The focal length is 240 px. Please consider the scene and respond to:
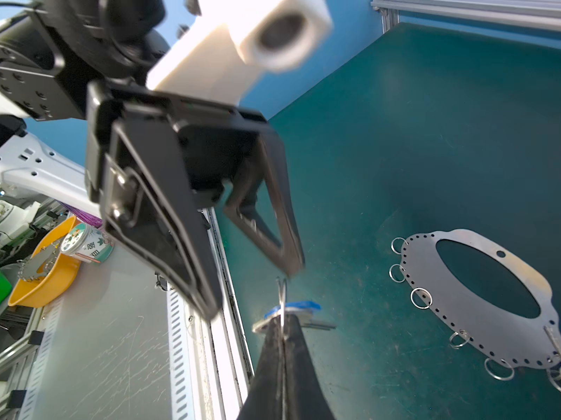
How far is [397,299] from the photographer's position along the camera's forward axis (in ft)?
1.082

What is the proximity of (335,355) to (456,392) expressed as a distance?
0.131 m

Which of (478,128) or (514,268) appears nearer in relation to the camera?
(514,268)

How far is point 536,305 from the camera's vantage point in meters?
0.270

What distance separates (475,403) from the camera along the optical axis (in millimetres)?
257

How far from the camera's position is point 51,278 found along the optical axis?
62.4 cm

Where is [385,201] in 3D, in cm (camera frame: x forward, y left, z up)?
(40.6, -18.1, 1.6)

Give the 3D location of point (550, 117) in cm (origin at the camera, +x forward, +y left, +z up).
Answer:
(35.5, -41.9, 13.4)

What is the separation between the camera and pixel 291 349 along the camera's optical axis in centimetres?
7.7

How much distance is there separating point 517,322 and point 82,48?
45.4 cm

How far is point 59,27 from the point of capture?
133 millimetres

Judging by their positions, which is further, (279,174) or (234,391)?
(234,391)

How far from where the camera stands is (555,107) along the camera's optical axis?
35.8cm

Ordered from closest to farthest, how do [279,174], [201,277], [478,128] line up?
[201,277], [279,174], [478,128]

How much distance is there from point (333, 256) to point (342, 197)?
110mm

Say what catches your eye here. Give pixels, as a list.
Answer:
- keyring (427, 299)

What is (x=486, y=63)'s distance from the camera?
1.498 ft

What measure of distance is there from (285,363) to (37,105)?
9.52 inches
